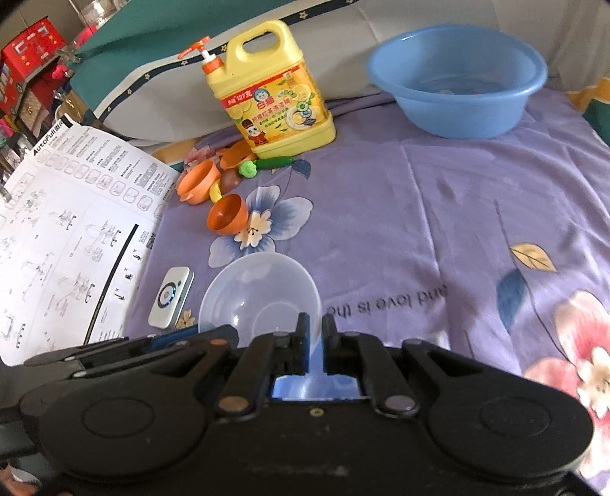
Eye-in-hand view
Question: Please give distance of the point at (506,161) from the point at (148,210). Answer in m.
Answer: 0.697 metres.

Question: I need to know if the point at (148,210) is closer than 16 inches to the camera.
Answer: No.

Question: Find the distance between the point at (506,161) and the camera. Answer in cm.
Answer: 28.2 centimetres.

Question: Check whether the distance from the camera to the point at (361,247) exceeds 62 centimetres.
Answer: No.

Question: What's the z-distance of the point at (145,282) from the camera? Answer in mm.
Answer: 447 millimetres.

